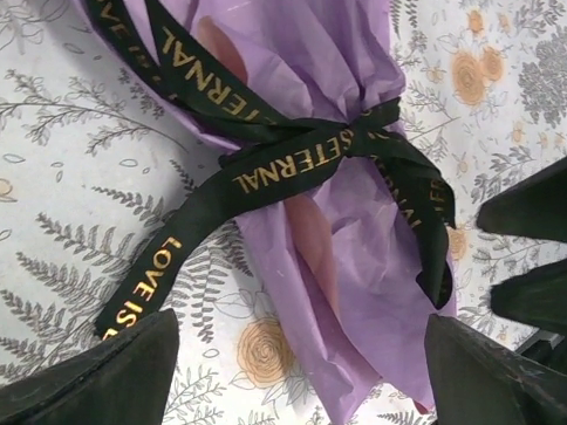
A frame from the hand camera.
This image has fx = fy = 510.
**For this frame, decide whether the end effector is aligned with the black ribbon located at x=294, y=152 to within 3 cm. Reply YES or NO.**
YES

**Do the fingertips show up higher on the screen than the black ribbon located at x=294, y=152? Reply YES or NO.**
NO

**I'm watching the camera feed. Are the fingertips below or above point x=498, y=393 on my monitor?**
above

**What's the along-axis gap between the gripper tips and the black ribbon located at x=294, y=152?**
10.6 cm

